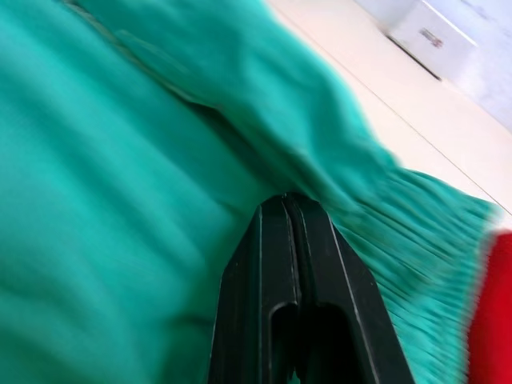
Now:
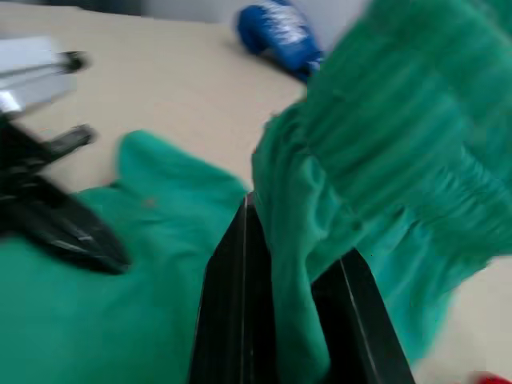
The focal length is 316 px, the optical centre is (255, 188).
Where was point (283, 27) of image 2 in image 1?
out of view
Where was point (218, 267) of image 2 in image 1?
on the gripper
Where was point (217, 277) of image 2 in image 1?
on the gripper
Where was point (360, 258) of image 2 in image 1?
on the gripper
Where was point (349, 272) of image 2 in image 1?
on the gripper
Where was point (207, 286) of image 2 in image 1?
on the gripper
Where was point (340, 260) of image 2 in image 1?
on the gripper
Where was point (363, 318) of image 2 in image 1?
on the gripper
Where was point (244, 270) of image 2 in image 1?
on the gripper
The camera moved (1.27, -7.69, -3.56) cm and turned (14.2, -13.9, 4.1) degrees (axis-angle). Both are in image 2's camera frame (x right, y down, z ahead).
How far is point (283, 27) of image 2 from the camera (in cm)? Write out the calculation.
Same point in image 1: out of view, so can't triangulate
Depth by eye ~ 66.2 cm
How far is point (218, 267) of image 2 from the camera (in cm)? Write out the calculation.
Same point in image 1: it moves with the camera, so can't triangulate
Depth by eye ~ 6.4 cm
